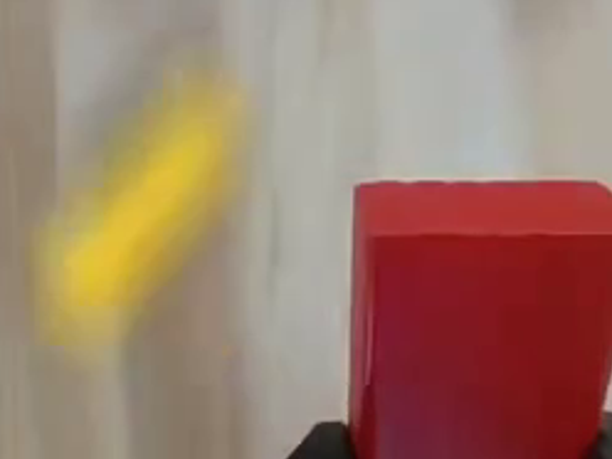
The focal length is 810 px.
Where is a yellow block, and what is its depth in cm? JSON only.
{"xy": [124, 233], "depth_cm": 23.1}
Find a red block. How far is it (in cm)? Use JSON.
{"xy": [492, 262], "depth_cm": 7.9}
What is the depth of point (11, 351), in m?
0.24
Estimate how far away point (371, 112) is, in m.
0.26
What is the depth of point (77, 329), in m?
0.24
